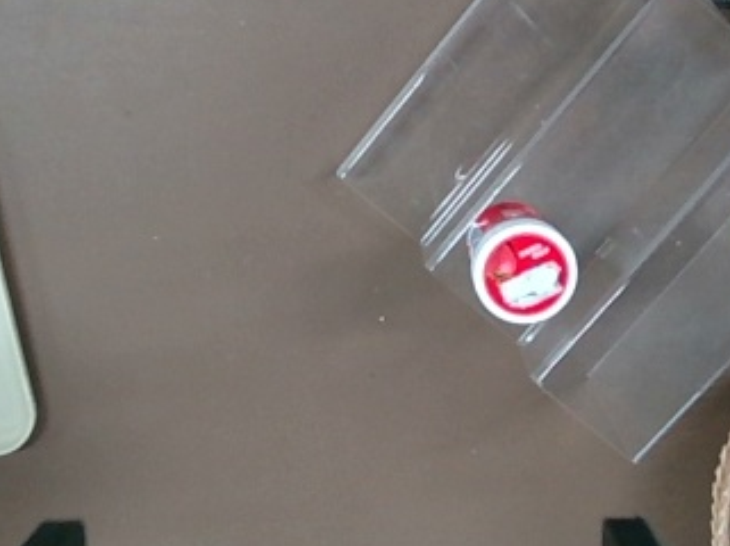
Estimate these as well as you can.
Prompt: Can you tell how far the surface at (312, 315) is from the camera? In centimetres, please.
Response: 64.2 cm

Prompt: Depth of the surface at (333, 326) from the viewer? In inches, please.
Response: 25.3 in

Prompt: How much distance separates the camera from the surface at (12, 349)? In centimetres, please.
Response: 66.0 cm

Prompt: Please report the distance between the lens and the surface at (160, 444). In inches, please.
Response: 26.6 in

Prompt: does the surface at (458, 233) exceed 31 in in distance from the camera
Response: No

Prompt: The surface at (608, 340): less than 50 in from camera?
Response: Yes

